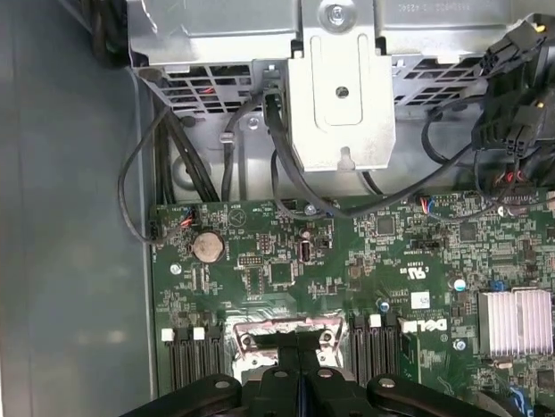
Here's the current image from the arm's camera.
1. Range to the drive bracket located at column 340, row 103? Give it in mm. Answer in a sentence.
The z-distance from the camera to the drive bracket located at column 340, row 103 is 164 millimeters.
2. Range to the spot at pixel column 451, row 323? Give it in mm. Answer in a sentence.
The z-distance from the camera to the spot at pixel column 451, row 323 is 247 millimeters.
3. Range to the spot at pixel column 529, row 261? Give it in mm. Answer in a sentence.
The z-distance from the camera to the spot at pixel column 529, row 261 is 247 millimeters.
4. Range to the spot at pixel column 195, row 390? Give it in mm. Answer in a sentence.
The z-distance from the camera to the spot at pixel column 195, row 390 is 101 millimeters.
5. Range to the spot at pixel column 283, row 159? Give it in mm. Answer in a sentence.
The z-distance from the camera to the spot at pixel column 283, row 159 is 174 millimeters.
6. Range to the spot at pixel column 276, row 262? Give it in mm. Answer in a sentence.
The z-distance from the camera to the spot at pixel column 276, row 262 is 245 millimeters.
